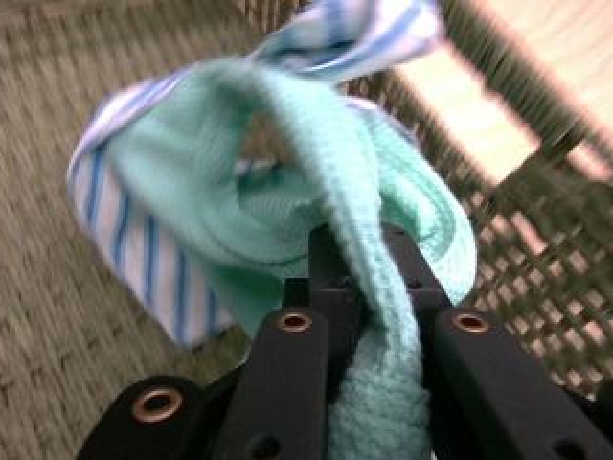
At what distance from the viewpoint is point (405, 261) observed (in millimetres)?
92

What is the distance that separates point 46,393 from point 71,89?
0.154 metres

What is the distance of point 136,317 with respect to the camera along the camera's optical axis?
18.1 centimetres

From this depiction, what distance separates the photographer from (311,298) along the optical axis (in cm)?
8.2

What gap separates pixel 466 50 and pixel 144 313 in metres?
0.166

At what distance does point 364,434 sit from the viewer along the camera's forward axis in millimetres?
69

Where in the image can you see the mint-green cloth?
(336, 221)

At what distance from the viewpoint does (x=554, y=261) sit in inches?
6.07

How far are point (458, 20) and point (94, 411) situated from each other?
0.650 ft

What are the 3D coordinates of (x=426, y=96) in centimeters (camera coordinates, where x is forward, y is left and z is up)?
(28.7, -8.4, 9.3)

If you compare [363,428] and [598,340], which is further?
[598,340]

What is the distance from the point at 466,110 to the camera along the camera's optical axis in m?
0.289

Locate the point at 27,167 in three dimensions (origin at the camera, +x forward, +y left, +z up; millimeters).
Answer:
(200, 133, 30)

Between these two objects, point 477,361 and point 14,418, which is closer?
point 477,361

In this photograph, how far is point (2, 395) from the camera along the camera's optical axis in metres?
0.159

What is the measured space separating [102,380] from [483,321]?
0.507 feet

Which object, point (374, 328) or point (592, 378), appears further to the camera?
point (592, 378)

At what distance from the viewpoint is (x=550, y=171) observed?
0.456ft
